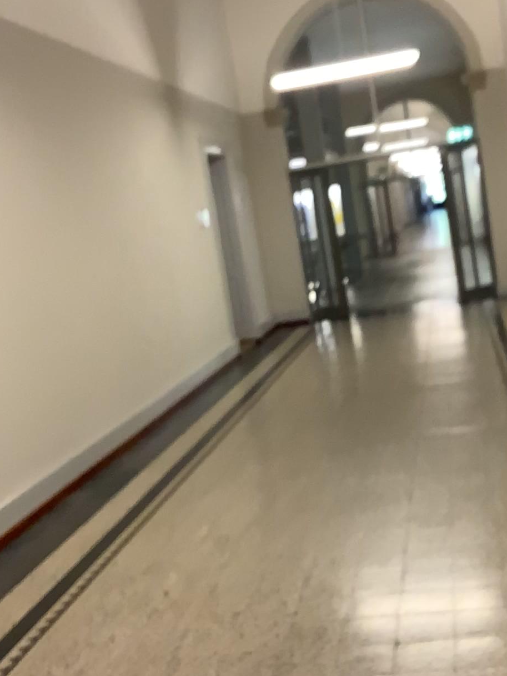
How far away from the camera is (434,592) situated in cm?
338

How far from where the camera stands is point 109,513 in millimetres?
5045

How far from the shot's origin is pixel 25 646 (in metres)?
3.55

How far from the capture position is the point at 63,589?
4.08 meters

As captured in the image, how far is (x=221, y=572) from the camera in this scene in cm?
396

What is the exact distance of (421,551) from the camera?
149 inches

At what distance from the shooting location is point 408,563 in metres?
3.69

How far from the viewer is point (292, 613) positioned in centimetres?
343
